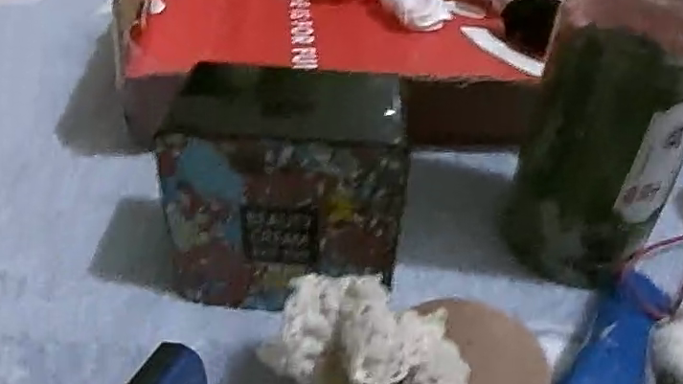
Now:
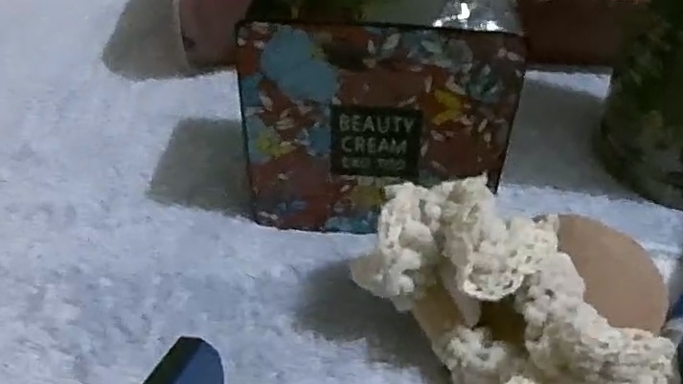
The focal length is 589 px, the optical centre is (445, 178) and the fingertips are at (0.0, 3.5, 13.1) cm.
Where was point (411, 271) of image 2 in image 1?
[312, 355]
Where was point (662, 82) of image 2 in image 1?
[552, 176]
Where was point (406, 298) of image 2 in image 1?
[306, 377]
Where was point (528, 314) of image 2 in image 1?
out of view
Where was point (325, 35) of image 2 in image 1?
[229, 147]
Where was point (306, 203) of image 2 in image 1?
[225, 284]
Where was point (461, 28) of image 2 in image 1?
[347, 139]
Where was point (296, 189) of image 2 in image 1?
[216, 272]
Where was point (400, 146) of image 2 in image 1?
[302, 240]
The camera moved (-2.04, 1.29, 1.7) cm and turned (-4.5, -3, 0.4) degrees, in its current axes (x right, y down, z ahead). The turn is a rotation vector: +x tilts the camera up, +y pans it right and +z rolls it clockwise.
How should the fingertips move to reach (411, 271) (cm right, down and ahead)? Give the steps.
Match in image 1: (312, 355)
Lens distortion: too large to triangulate
Estimated depth ≈ 12.2 cm
Right of the camera = (x − centre x) × depth ÷ focal length = (411 − 445) × 12.2 ÷ 589 = -0.7 cm
Down from the camera = (y − centre y) × depth ÷ focal length = (271 − 178) × 12.2 ÷ 589 = 1.9 cm
From the fingertips = (right, down, depth) − fingertips = (-0.7, 1.9, 12.2) − (0.0, 3.5, 13.1) = (-0.7, -1.6, -0.9) cm
Is that point where the fingertips would close? maybe
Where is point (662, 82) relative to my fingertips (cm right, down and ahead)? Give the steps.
Match in image 1: (552, 176)
Lens distortion: too large to triangulate
Estimated depth ≈ 17.2 cm
Right of the camera ≈ 6.7 cm
Down from the camera ≈ -3.0 cm
From the fingertips = (right, down, depth) − fingertips = (6.7, -3.0, 17.2) − (0.0, 3.5, 13.1) = (6.7, -6.5, 4.1) cm
Is that point where the fingertips would close? no
